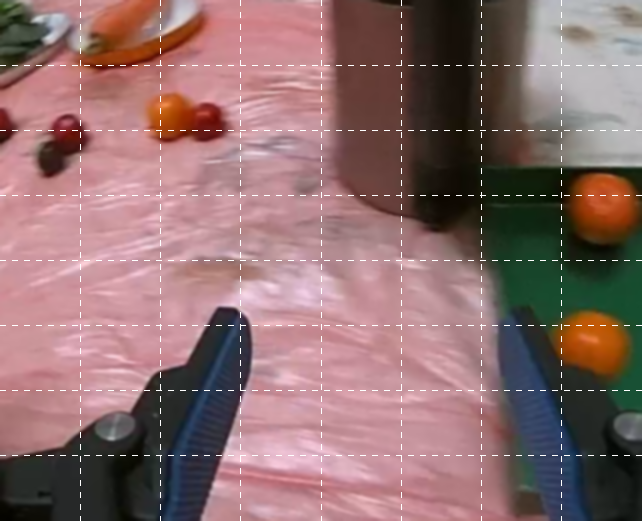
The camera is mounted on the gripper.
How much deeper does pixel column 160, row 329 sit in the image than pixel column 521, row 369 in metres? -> 0.210 m.
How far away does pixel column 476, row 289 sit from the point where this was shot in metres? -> 0.311 m.
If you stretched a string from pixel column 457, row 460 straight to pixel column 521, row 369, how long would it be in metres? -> 0.153 m.
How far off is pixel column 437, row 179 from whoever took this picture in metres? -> 0.346 m.
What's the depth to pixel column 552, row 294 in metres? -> 0.303 m.
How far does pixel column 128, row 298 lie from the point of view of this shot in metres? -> 0.332 m.
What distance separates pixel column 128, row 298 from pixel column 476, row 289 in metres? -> 0.209 m.
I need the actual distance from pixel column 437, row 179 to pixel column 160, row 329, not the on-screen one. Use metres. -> 0.193 m.
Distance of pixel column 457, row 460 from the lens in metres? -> 0.236 m.
